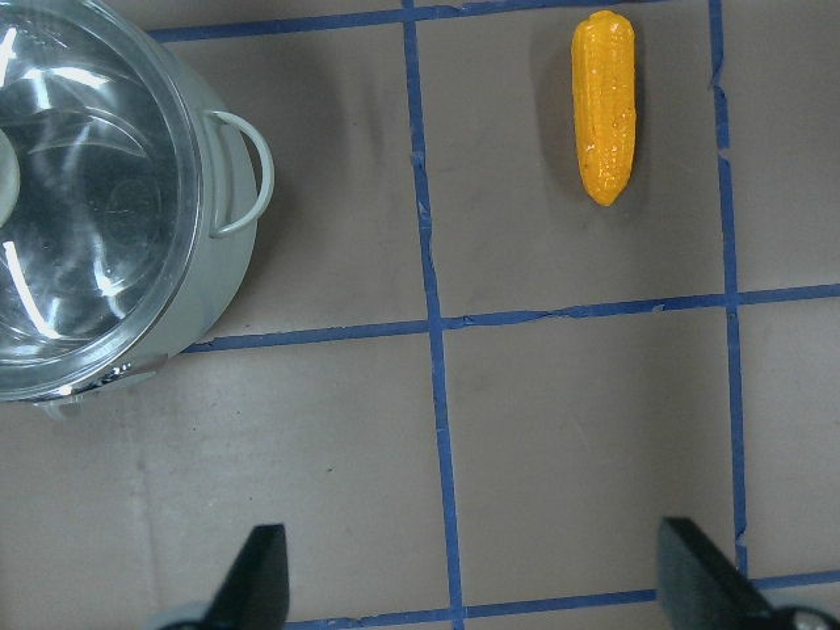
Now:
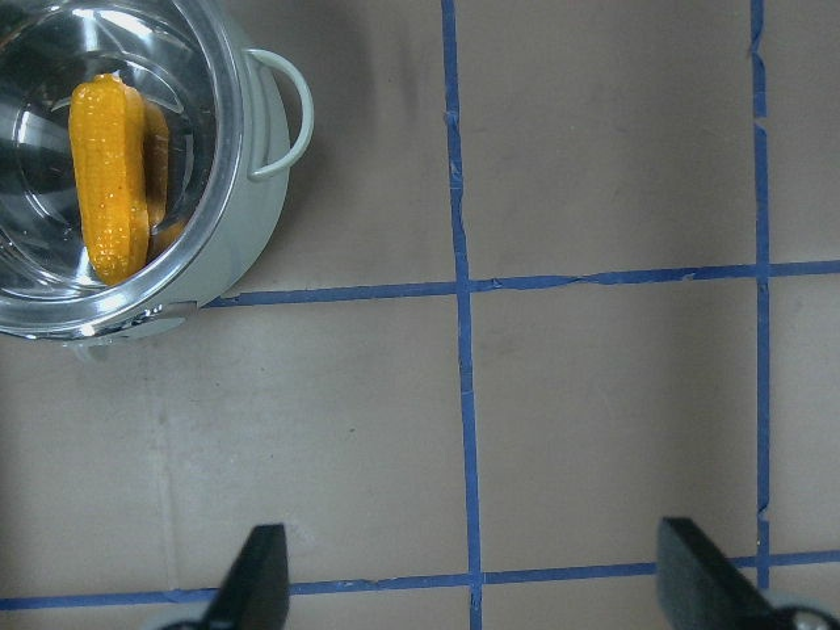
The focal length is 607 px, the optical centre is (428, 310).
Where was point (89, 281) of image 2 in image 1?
[57, 335]
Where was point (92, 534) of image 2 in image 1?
[74, 582]
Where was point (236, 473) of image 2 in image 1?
[216, 516]
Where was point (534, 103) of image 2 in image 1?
[499, 141]
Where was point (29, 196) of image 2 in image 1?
out of view
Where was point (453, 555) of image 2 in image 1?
[434, 591]
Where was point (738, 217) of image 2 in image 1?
[705, 247]
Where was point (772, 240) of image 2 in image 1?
[739, 269]
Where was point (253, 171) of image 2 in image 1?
[216, 229]
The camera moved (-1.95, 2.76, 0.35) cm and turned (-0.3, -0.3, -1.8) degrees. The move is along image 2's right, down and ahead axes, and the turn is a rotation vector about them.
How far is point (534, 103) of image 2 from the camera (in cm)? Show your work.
Same point in image 1: (499, 141)
Lens distortion: small
With the camera's turn undone = (499, 141) rotated by (0.3, 0.3, 1.8) degrees = (508, 140)
Disparity in y = 140 - 103 = 37 px
Pixels from centre = 140 - 310 = -170 px
Depth = (focal length * move down - pixels from centre * move ahead) / disparity = (607 * 2.76 - (-170) * 0.35) / 37 = (1675.32 - (-59.5)) / 37 = 1734.82 / 37 = 46.9 cm
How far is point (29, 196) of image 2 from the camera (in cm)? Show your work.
Same point in image 1: out of view, so can't triangulate
Estimated depth ~ 42.3 cm
